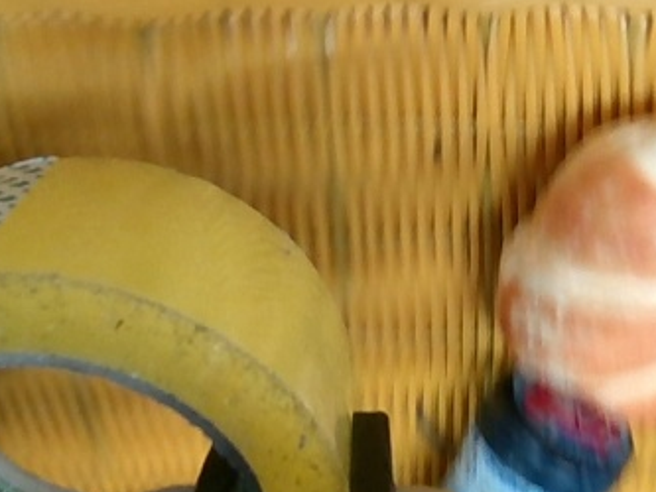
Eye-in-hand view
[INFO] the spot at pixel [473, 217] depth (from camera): 226 mm
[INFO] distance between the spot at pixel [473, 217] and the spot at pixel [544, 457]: 76 mm
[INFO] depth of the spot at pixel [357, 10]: 190 mm
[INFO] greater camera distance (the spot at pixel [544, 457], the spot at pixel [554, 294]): the spot at pixel [544, 457]
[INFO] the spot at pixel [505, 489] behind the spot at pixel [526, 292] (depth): 34 mm
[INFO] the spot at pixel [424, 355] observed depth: 256 mm
